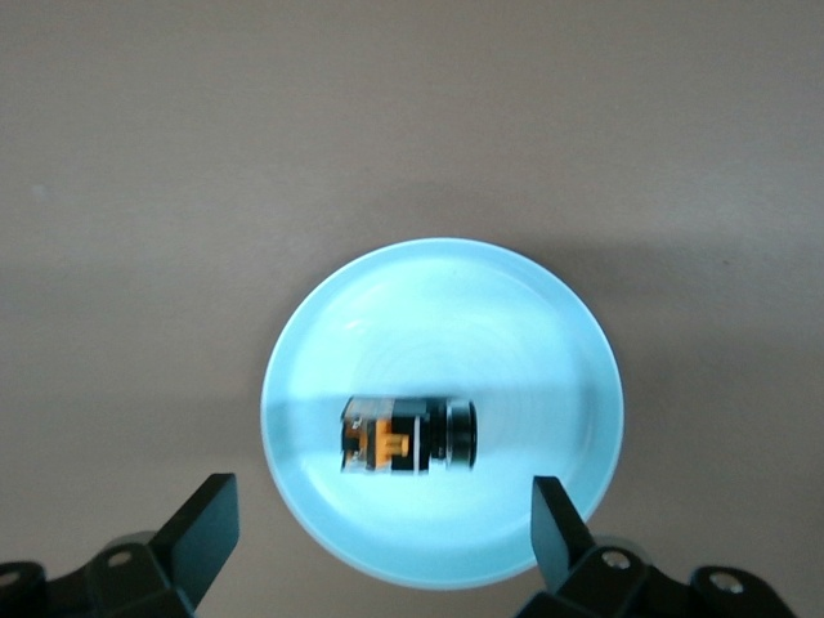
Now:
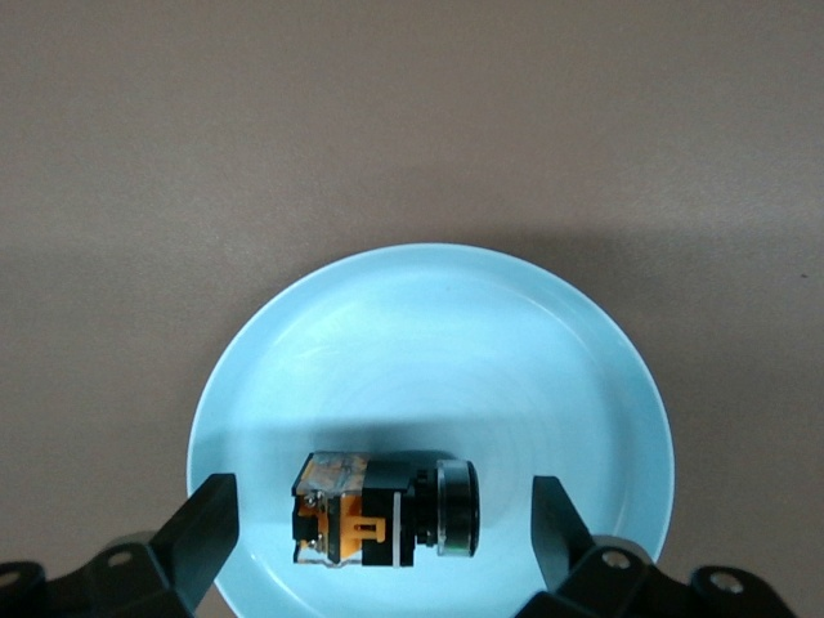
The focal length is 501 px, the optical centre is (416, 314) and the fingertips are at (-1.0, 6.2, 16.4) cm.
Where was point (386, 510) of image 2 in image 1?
[409, 432]
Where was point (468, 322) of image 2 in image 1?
[471, 298]
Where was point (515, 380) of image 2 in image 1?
[508, 345]
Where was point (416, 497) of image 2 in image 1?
[431, 423]
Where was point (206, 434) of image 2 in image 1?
[274, 384]
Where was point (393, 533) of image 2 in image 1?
[414, 449]
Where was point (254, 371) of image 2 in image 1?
[310, 334]
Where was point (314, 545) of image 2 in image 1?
[357, 455]
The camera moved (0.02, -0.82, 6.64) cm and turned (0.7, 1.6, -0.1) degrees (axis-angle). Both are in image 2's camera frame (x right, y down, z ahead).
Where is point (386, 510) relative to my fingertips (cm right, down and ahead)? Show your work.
In image 1: (409, 432)
Lens distortion: small
With the camera's turn undone = (409, 432) rotated by (-0.7, -1.6, 0.1) degrees = (395, 439)
Shift in y = 439 − 510 = -71 px
Pixels from centre = 439 − 314 = 125 px
Depth = (focal length × move down − pixels from centre × move ahead) / shift = (501 × (-0.82) − 125 × 6.64) / (-71) = (-410.82 − 830) / (-71) = -1240.82 / (-71) = 17.5 cm
Right of the camera = (x − centre x) × depth / focal length = (386 − 416) × 17.5 / 501 = -1.0 cm
Down from the camera = (y − centre y) × depth / focal length = (510 − 314) × 17.5 / 501 = 6.8 cm
From the fingertips = (right, down, depth) − fingertips = (-1.0, 6.8, 17.5) − (-1.0, 6.2, 16.4) = (0.0, 0.6, 1.1) cm
If I closed now, would that point be between the fingertips? maybe
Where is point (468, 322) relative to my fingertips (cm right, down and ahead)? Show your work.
In image 1: (471, 298)
Lens distortion: small
With the camera's turn undone = (471, 298) rotated by (-0.7, -1.6, 0.1) degrees = (457, 304)
Shift in y = 304 − 322 = -18 px
Pixels from centre = 304 − 314 = -10 px
Depth = (focal length × move down − pixels from centre × move ahead) / shift = (501 × (-0.82) − (-10) × 6.64) / (-18) = (-410.82 − (-66.4)) / (-18) = -344.42 / (-18) = 19.1 cm
Right of the camera = (x − centre x) × depth / focal length = (468 − 416) × 19.1 / 501 = 2.0 cm
Down from the camera = (y − centre y) × depth / focal length = (322 − 314) × 19.1 / 501 = 0.3 cm
From the fingertips = (right, down, depth) − fingertips = (2.0, 0.3, 19.1) − (-1.0, 6.2, 16.4) = (3.0, -5.9, 2.7) cm
If I closed now, would that point be between the fingertips? no
